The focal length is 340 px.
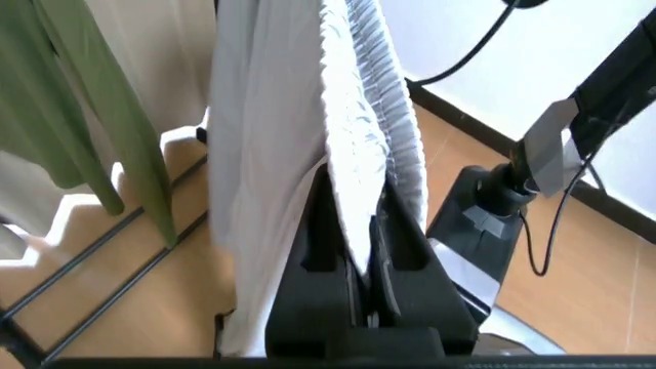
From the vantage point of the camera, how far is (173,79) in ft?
3.401

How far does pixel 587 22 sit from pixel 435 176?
61.6 centimetres

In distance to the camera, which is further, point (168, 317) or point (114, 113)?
point (168, 317)

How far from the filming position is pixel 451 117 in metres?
1.343

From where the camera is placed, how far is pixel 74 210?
3.386 feet

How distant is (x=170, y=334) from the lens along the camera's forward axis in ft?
2.929

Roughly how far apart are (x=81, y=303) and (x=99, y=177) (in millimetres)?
561

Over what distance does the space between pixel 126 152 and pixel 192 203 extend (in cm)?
65.3

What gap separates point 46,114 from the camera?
41.3 cm

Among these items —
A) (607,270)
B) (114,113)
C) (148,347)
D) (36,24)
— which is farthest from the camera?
(607,270)

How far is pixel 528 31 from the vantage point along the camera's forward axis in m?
1.015

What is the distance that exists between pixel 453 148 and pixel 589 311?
0.682 m

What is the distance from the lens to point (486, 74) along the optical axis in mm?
1166

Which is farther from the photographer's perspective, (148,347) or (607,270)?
(607,270)

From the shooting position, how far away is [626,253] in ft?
3.838

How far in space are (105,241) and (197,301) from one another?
33.8 cm

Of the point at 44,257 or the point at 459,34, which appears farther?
the point at 459,34

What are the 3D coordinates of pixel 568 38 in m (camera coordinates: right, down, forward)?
(0.706, -0.426, 0.964)

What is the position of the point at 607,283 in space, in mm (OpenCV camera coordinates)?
(928, 322, 1093)

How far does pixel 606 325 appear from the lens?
1.019m

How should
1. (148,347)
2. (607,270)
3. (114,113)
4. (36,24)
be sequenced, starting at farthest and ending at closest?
(607,270), (148,347), (114,113), (36,24)

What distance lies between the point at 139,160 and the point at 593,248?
139.7 cm

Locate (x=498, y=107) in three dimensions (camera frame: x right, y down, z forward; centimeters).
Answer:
(62.9, -28.3, 120.7)
